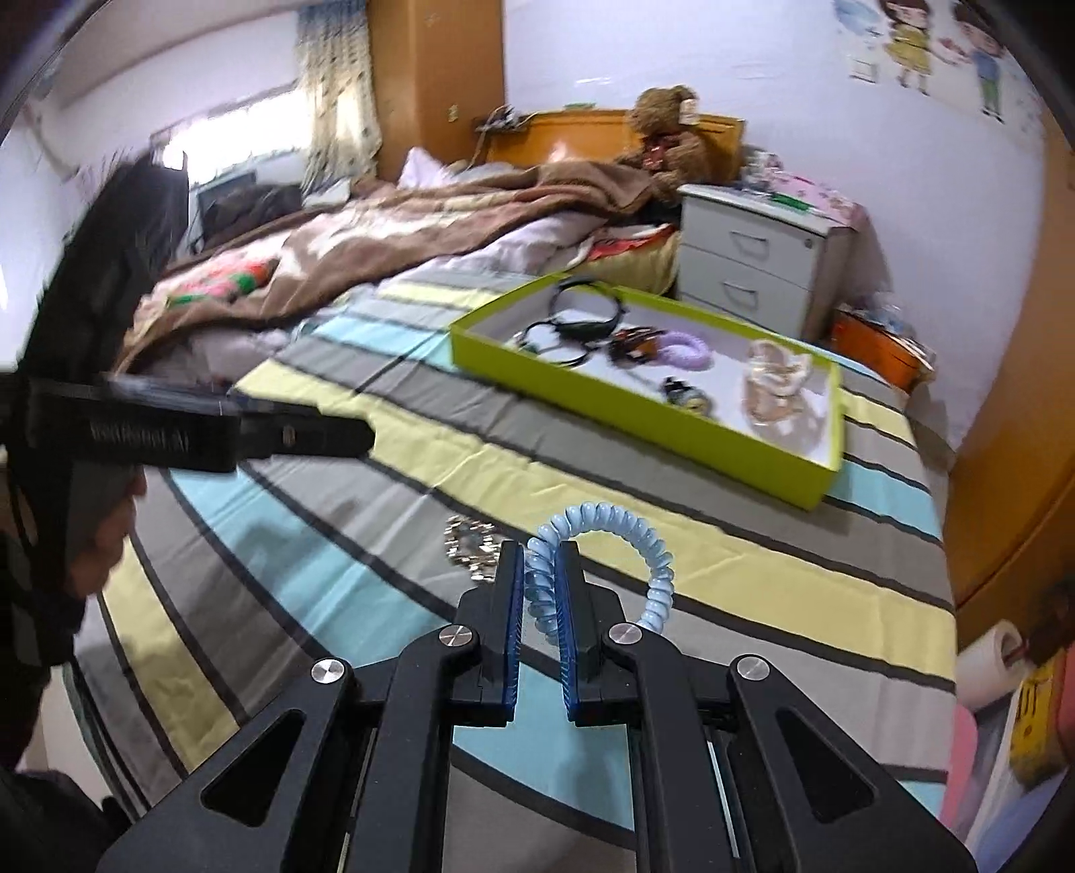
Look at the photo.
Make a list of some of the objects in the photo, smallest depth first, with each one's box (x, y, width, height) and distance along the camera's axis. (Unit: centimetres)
green shallow box: [450, 275, 394, 234]; 19.0 cm
beige fabric scrunchie: [743, 340, 69, 86]; 23.8 cm
purple spiral hair tie: [656, 331, 56, 39]; 32.7 cm
brown blanket: [117, 161, 534, 210]; 75.2 cm
white drawer cabinet: [679, 185, 176, 156]; 77.8 cm
brown teddy bear: [616, 85, 96, 118]; 90.1 cm

